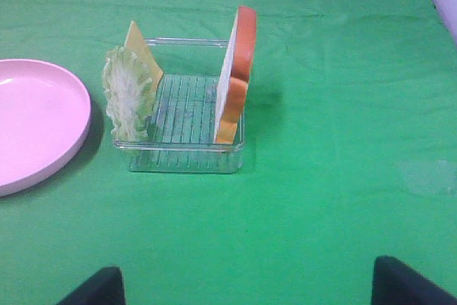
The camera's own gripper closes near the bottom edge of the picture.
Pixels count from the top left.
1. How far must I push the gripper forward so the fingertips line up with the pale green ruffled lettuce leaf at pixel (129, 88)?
36.3cm
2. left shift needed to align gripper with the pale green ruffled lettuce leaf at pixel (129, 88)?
yep
